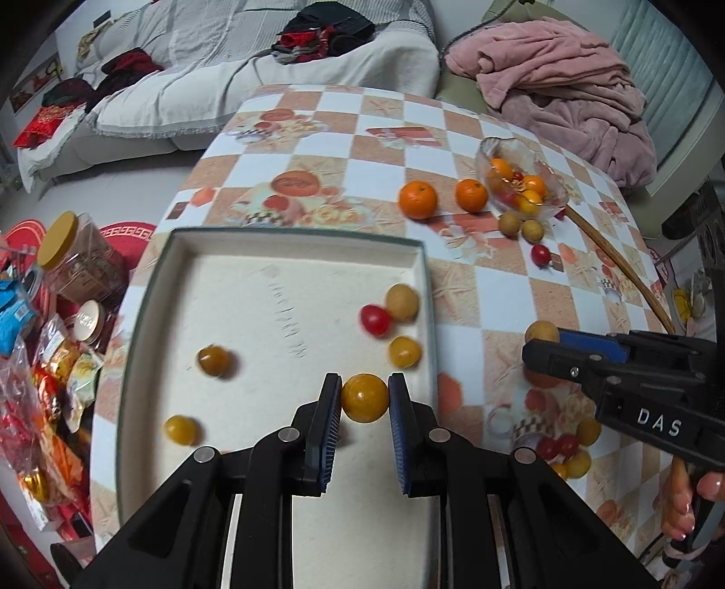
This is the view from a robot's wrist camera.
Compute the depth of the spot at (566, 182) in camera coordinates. That's 35.1cm.
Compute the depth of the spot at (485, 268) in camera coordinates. That's 24.8cm.
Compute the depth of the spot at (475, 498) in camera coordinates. That's 5.2cm.
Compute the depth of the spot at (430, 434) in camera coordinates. That's 7.9cm.
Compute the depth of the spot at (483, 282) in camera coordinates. That's 24.1cm.
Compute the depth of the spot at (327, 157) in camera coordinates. That's 28.8cm.
